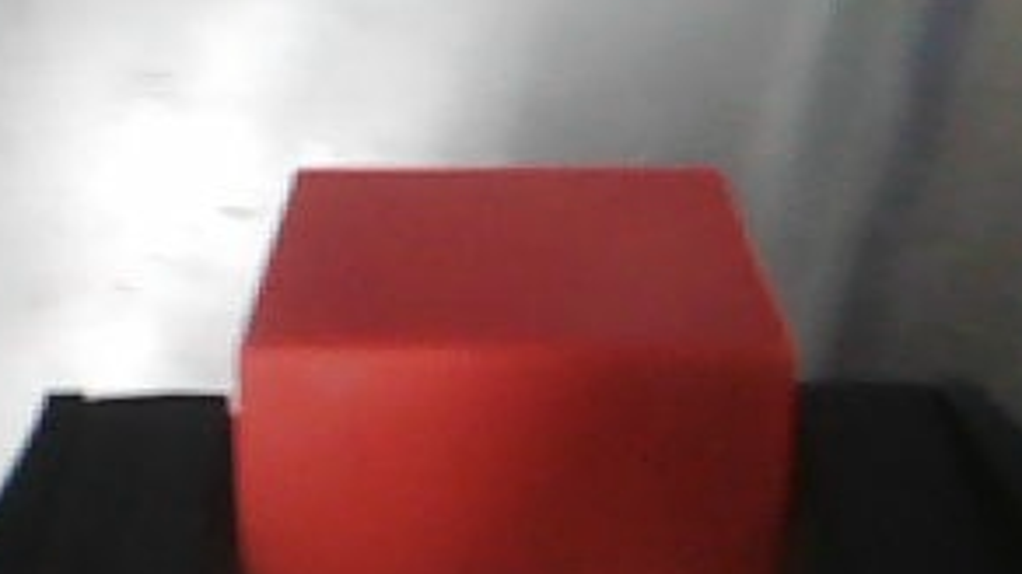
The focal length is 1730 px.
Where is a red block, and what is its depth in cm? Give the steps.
Position in the image: (519, 411)
Opposite edges: (239, 497), (785, 497)
Size in pixels = 785 - 239 = 546 px
Actual size ≈ 3.3 cm
Distance = focal length * actual size / size in pixels = 1730 * 3.3 / 546 = 10.5 cm
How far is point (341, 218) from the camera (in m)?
0.122
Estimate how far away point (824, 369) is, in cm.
22.7
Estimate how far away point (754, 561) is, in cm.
10.7
